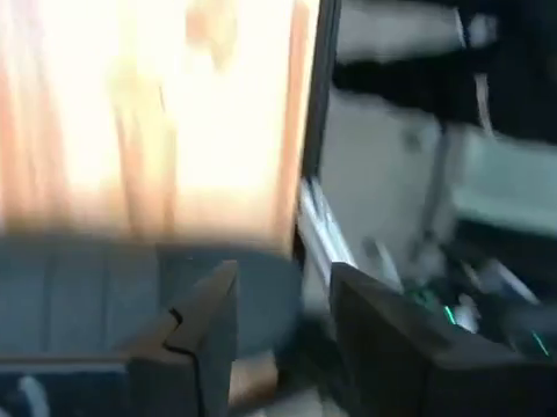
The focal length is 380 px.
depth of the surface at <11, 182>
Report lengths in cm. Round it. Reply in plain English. It's 17 centimeters away.
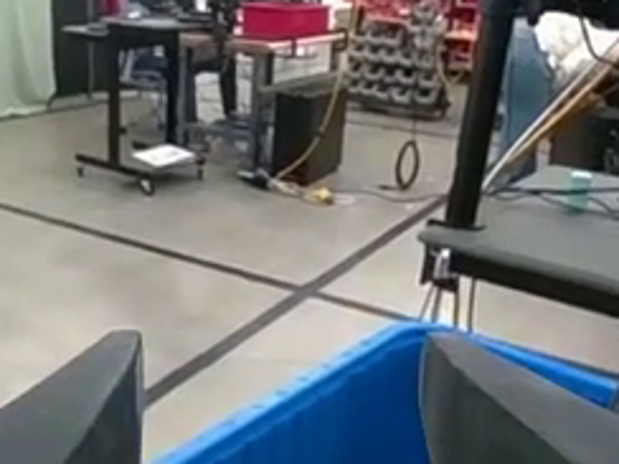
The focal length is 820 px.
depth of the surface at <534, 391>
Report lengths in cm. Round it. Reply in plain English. It's 9 centimeters away.
